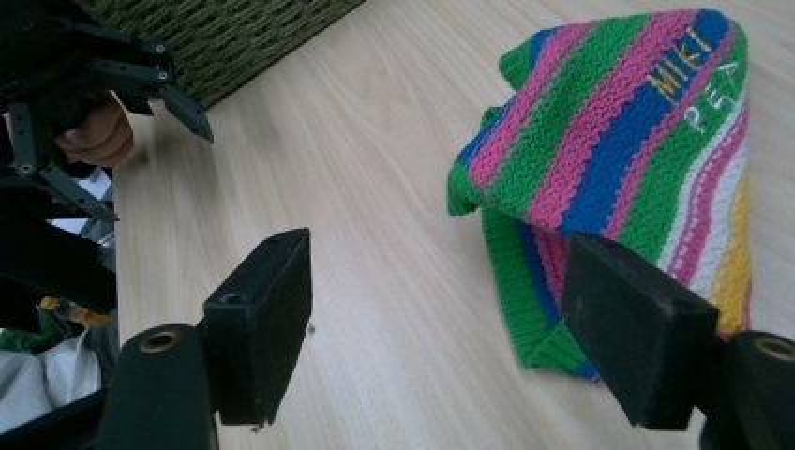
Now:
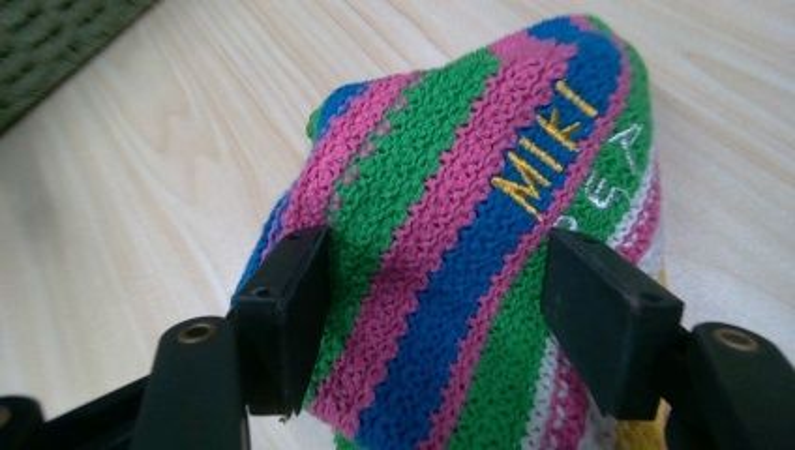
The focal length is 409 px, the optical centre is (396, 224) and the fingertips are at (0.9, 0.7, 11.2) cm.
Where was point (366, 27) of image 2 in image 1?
[526, 21]
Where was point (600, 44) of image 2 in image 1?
[714, 12]
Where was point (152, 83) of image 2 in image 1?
[357, 54]
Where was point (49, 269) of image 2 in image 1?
[277, 168]
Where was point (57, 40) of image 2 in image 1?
[297, 22]
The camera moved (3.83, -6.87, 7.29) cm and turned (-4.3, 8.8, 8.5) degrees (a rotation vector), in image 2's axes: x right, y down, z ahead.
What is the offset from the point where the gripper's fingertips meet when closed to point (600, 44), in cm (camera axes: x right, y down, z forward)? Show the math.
In image 1: (714, 12)
Lens distortion: small
Without the rotation = (714, 12) rotated by (4.3, -8.8, -8.5) degrees = (601, -45)
Shift in y = -45 − 44 = -89 px
Pixels from centre = -45 − 224 = -269 px
Depth = (focal length × move down − pixels from centre × move ahead) / shift = (409 × (-6.87) − (-269) × 7.29) / (-89) = (-2809.83 − (-1961.01)) / (-89) = -848.82 / (-89) = 9.5 cm
Right of the camera = (x − centre x) × depth / focal length = (600 − 396) × 9.5 / 409 = 4.7 cm
Down from the camera = (y − centre y) × depth / focal length = (44 − 224) × 9.5 / 409 = -4.2 cm
From the fingertips = (right, down, depth) − fingertips = (4.7, -4.2, 9.5) − (0.9, 0.7, 11.2) = (3.8, -4.9, -1.7) cm
Would the fingertips close on that exact spot? no
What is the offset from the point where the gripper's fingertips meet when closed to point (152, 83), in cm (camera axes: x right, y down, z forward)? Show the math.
In image 1: (357, 54)
Lens distortion: small
Without the rotation = (357, 54) rotated by (4.3, -8.8, -8.5) degrees = (261, 24)
Shift in x = 261 − 152 = 109 px
Pixels from centre = 261 − 396 = -135 px
Depth = (focal length × move right − pixels from centre × move ahead) / shift = (409 × 3.83 − (-135) × 7.29) / 109 = (1566.47 − (-984.15)) / 109 = 2550.62 / 109 = 23.4 cm
Right of the camera ≈ -14.1 cm
Down from the camera ≈ -8.2 cm
From the fingertips = (right, down, depth) − fingertips = (-14.1, -8.2, 23.4) − (0.9, 0.7, 11.2) = (-15.0, -8.9, 12.2) cm
Would the fingertips close on that exact spot? no
